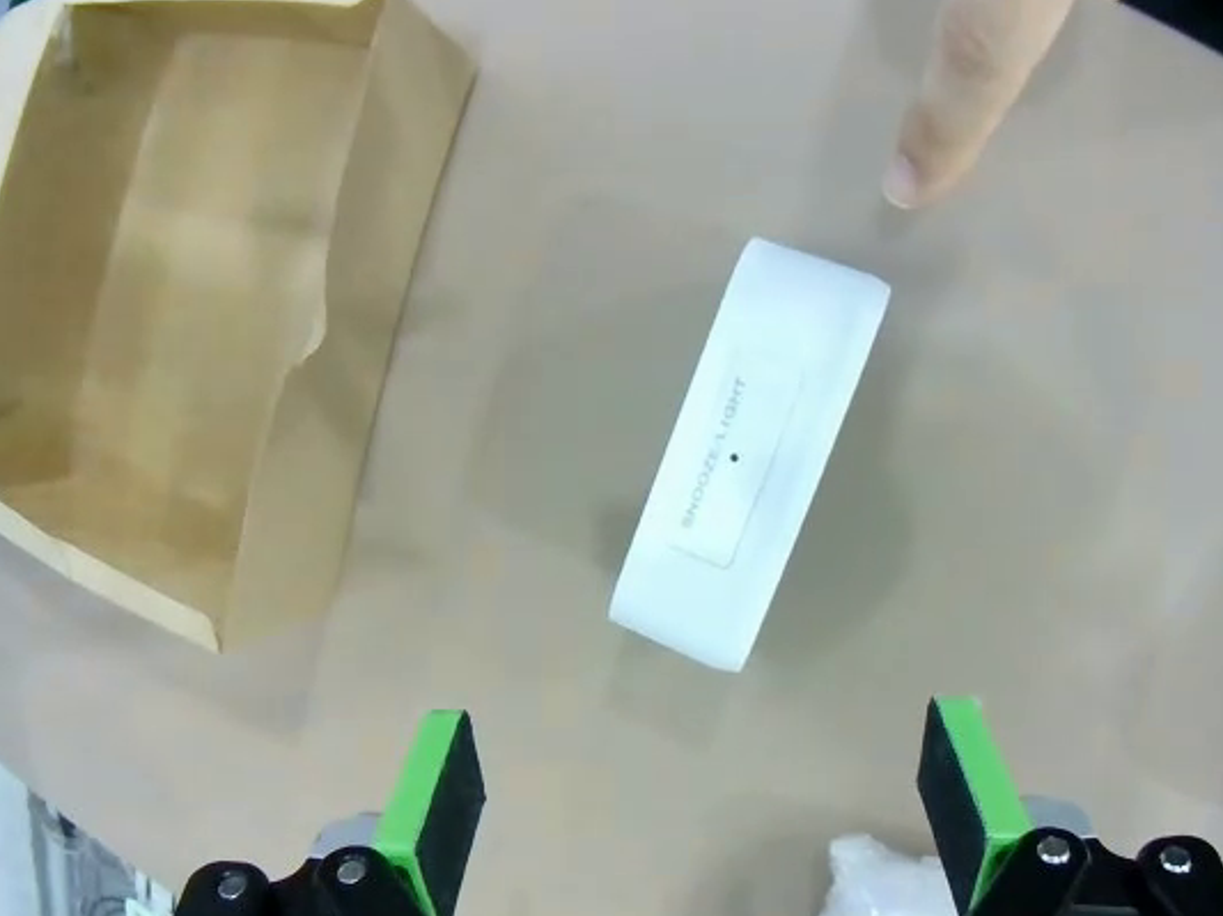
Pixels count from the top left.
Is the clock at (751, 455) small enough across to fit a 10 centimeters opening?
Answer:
Yes.
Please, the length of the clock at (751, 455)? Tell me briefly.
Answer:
Around 12.9 centimeters, longest side.
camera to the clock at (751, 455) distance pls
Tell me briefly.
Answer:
The depth is 24.9 centimeters.
